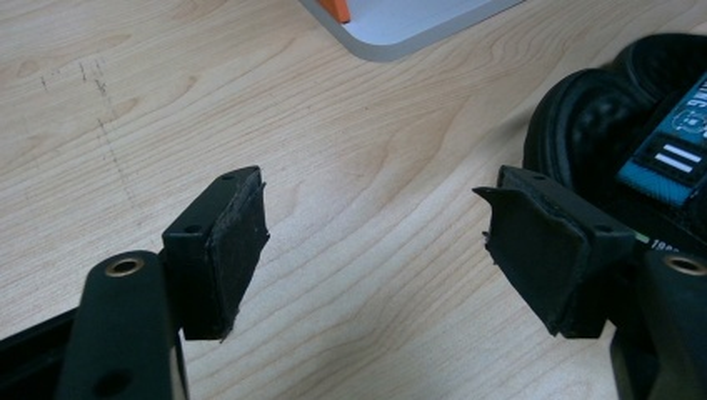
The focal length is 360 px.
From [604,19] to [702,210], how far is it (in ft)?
0.58

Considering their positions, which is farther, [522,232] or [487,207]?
[487,207]

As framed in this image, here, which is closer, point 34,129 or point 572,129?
point 572,129

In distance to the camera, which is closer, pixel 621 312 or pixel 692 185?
pixel 621 312

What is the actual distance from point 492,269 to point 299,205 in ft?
0.29

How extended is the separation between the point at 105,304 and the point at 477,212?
0.15 m

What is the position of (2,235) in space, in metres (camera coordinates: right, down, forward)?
(-0.154, 0.016, 0.158)

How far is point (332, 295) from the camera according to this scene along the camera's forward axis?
14.8 cm

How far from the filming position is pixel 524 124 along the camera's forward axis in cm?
19.5

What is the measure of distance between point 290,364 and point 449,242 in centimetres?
8.2

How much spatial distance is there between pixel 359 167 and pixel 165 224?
0.09 metres

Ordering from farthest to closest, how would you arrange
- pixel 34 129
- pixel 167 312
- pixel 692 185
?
pixel 34 129 → pixel 692 185 → pixel 167 312

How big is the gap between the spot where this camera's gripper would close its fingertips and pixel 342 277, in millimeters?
58

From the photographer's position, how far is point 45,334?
0.06 m

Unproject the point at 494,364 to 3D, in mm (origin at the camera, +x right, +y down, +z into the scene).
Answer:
(53, 62, 136)

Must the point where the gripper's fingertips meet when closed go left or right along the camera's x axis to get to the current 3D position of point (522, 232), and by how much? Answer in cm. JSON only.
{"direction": "right", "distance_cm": 3.8}

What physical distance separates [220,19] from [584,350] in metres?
0.27

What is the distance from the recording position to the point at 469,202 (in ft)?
0.56

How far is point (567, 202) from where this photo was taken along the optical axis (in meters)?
0.08

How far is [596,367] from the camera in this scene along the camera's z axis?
13.6 cm

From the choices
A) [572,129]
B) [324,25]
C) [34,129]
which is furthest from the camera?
[324,25]

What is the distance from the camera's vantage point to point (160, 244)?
157 mm

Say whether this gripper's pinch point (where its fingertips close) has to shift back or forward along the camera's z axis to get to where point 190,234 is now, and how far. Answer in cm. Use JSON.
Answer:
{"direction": "back", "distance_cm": 3.6}

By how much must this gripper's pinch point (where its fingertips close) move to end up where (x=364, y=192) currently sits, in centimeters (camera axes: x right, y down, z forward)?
(0.0, 0.1, 6.5)

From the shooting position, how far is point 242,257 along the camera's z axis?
0.09 metres

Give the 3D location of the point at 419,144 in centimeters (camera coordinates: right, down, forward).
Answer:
(3.4, -2.9, 18.7)

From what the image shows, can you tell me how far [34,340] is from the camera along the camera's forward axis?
62 mm
